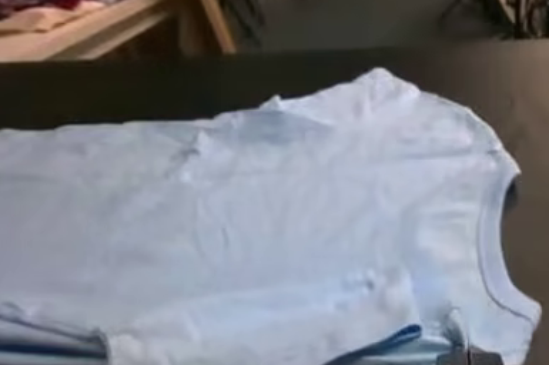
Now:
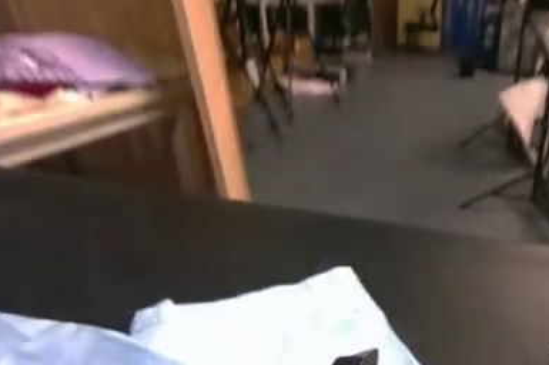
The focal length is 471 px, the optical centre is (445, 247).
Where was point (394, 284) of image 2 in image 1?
[412, 77]
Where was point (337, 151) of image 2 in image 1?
[317, 46]
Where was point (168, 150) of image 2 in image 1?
[178, 51]
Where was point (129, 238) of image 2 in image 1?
[215, 84]
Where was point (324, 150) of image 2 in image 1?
[304, 47]
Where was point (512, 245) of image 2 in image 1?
[492, 44]
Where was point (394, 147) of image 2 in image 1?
[372, 32]
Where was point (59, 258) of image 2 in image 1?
[176, 100]
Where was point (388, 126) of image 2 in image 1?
[361, 11]
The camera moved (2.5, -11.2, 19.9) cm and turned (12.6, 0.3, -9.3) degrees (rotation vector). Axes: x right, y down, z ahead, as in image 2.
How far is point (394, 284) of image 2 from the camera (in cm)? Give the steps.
Match in image 1: (412, 77)
Lens distortion: small
Corrected for the turn = (412, 77) rotated by (-12.6, -0.3, 9.3) degrees = (430, 184)
Parallax in y = 184 − 284 = -100 px
Pixels from centre = 184 − 247 = -63 px
Depth = (focal length × move down − pixels from centre × move ahead) ÷ parallax = (471 × (-11.2) − (-63) × 19.9) ÷ (-100) = (-5275.2 − (-1253.7)) ÷ (-100) = -4021.5 ÷ (-100) = 40.2 cm
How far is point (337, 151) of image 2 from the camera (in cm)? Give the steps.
Match in image 1: (317, 46)
Lens distortion: small
Corrected for the turn = (317, 46) rotated by (-12.6, -0.3, 9.3) degrees = (347, 143)
Parallax in x = 347 − 337 = 10 px
Pixels from centre = 347 − 445 = -98 px
Depth = (focal length × move right − pixels from centre × move ahead) ÷ parallax = (471 × 2.5 − (-98) × 19.9) ÷ 10 = (1177.5 − (-1950.2)) ÷ 10 = 3127.7 ÷ 10 = 312.8 cm
